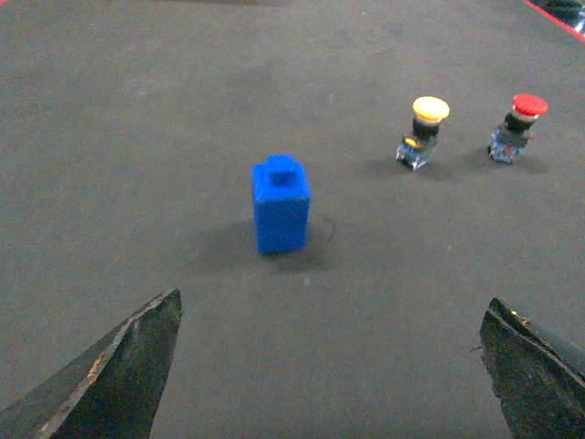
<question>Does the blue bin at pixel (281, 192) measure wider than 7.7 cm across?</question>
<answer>No.</answer>
